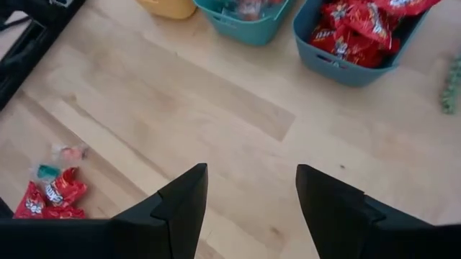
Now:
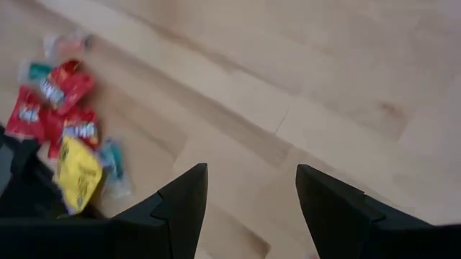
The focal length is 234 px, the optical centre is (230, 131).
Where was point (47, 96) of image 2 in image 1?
[51, 199]
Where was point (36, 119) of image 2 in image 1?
[39, 212]
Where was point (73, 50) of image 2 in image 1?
[74, 160]
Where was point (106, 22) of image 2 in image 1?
[99, 140]
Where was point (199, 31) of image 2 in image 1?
[163, 159]
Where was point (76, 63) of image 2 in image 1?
[75, 171]
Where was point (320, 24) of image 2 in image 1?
[239, 167]
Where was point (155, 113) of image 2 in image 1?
hidden
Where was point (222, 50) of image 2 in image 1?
[176, 176]
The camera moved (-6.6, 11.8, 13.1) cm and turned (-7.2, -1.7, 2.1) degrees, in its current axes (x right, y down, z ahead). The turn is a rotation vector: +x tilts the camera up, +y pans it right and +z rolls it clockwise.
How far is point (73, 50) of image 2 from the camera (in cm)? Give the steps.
Match in image 1: (74, 160)
Lens distortion: small
Corrected for the turn = (74, 160) rotated by (7.2, 1.7, -2.1) degrees = (86, 136)
Shift in y = 136 - 50 = 86 px
Pixels from centre = 136 - 131 = 5 px
Depth = (focal length * move down - pixels from centre * move ahead) / shift = (234 * 11.8 - 5 * 13.1) / 86 = (2761.2 - 65.5) / 86 = 2695.7 / 86 = 31.3 cm
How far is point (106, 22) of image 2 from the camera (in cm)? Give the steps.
Match in image 1: (99, 140)
Lens distortion: small
Corrected for the turn = (99, 140) rotated by (7.2, 1.7, -2.1) degrees = (108, 115)
Shift in y = 115 - 22 = 93 px
Pixels from centre = 115 - 131 = -16 px
Depth = (focal length * move down - pixels from centre * move ahead) / shift = (234 * 11.8 - (-16) * 13.1) / 93 = (2761.2 - (-209.6)) / 93 = 2970.8 / 93 = 31.9 cm
